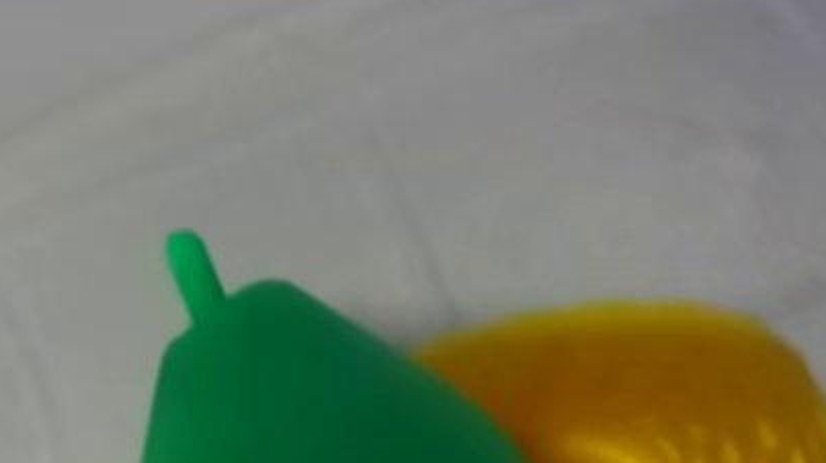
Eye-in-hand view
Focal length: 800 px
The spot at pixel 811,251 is 0 cm above the work surface.
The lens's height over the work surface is 30 cm.
